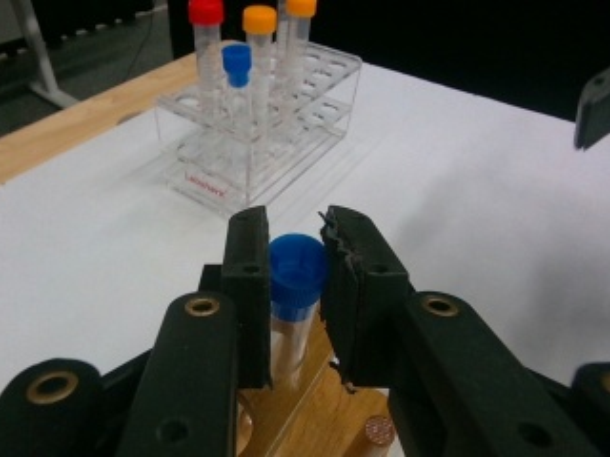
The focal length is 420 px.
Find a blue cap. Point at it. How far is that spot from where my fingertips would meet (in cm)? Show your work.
Where the fingertips would meet: pixel (292, 256), depth: about 11.4 cm
Blue cap: pixel (298, 259), depth: about 9.0 cm
Ahead = object depth - fingertip depth = 9.0 - 11.4 = -2.4 cm
Right of the fingertips: about -0.1 cm
Down from the fingertips: about -0.1 cm
Straight-line distance = sqrt(ahead^2 + right^2 + down^2) = sqrt((-2.4)^2 + (-0.1)^2 + (-0.1)^2) = 2.4 cm
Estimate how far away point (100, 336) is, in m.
0.227
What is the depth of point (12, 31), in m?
1.504
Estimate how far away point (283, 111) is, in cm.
27.7
